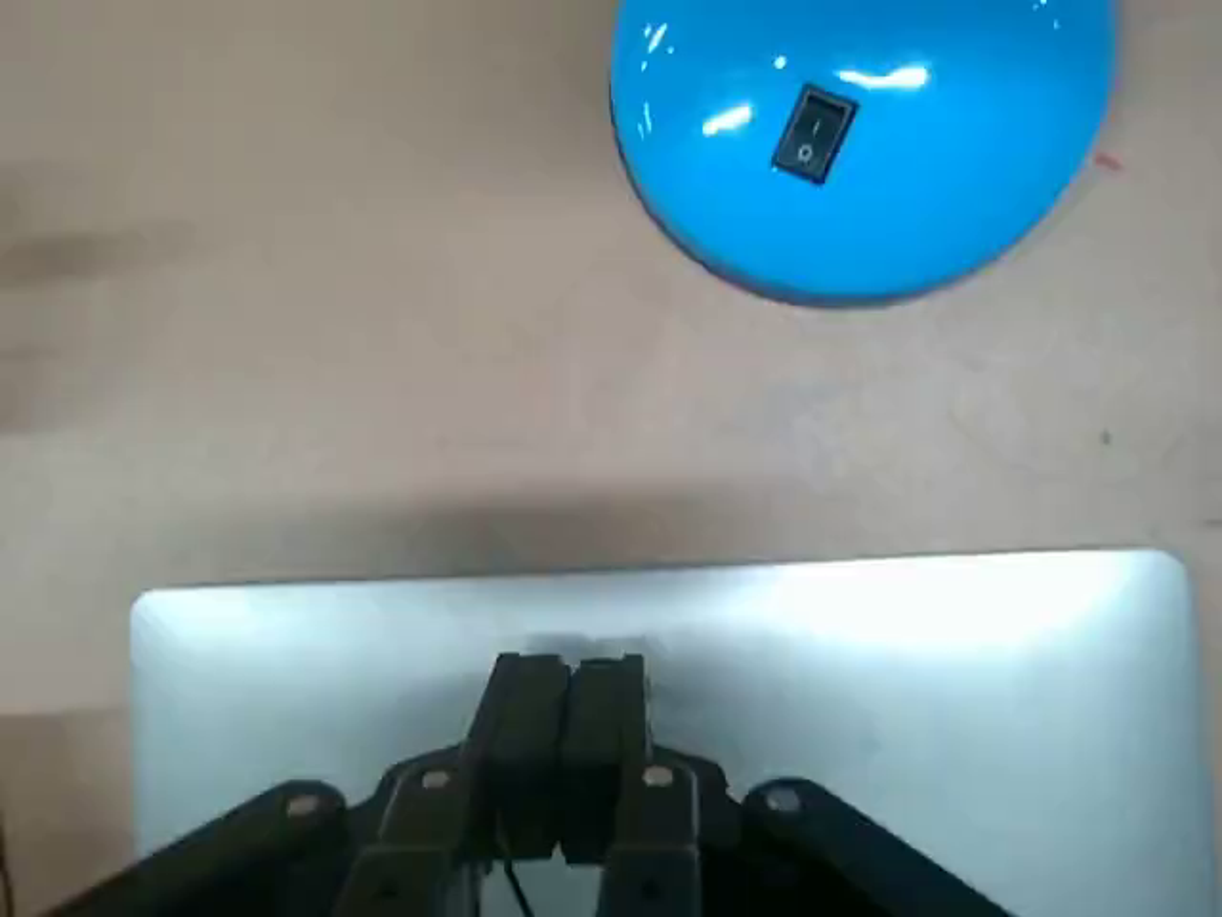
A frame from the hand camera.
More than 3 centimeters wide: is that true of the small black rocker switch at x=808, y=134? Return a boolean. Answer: false
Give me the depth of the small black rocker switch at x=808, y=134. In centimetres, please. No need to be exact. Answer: 18 centimeters
